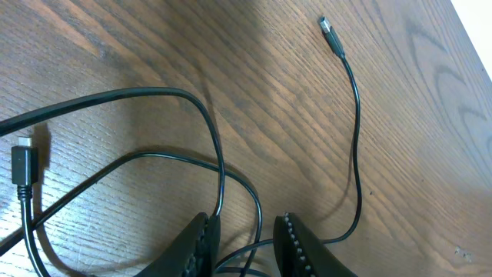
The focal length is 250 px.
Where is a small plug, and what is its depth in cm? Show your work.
Location: (330, 35)
Edges: (321, 17), (342, 58)
Size in pixels = sqrt((342 - 321)^2 + (58 - 17)^2) = 46 px
True size: about 4.7 cm
Distance = focal length * true size / size in pixels = 250 * 4.7 / 46 = 25.5 cm
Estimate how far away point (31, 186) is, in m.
0.149
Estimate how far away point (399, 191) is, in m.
0.343
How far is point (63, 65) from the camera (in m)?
0.153
